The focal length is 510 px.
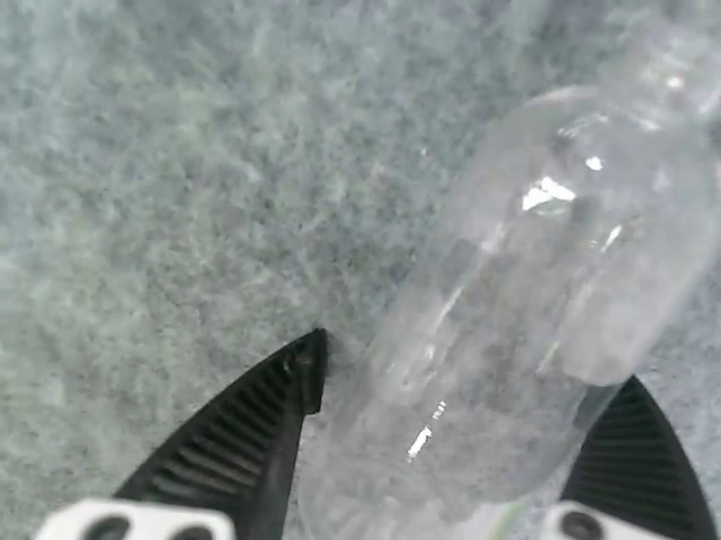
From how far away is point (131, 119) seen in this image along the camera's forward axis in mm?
103

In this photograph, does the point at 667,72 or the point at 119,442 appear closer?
the point at 667,72

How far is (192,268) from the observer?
0.371 ft

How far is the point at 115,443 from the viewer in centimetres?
12.8

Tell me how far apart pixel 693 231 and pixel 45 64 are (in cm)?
13.8

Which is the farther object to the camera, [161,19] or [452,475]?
[452,475]

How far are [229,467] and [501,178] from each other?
0.077 m

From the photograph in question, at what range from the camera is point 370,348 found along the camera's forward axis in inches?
4.75

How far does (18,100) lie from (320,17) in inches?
2.49

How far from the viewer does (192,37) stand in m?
0.099

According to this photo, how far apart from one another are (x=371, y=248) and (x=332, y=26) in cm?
4.5

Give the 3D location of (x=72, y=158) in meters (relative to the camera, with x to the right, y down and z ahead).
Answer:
(-0.061, -0.023, 0.105)

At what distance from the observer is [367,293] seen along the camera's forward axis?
0.385 feet

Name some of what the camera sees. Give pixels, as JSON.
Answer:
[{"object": "clear bottle", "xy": [530, 280]}]

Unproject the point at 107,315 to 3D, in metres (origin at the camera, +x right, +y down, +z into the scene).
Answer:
(-0.060, 0.010, 0.116)

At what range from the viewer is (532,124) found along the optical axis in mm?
107

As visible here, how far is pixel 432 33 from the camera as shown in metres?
0.100
